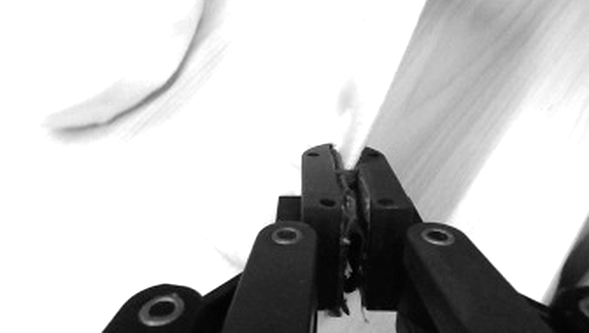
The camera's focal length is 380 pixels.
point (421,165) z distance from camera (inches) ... 5.1
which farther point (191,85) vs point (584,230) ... point (191,85)
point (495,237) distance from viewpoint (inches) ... 4.6
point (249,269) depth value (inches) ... 2.5
